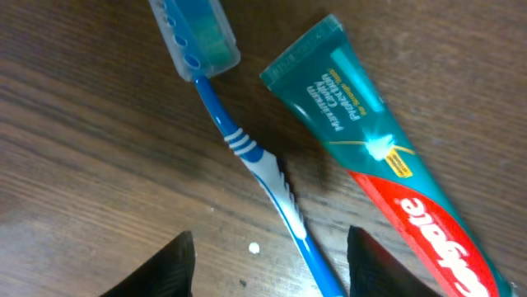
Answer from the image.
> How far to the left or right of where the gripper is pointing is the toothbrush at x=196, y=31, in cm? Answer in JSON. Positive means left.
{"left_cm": 2.4}
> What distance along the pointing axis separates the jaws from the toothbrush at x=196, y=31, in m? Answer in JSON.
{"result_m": 0.034}
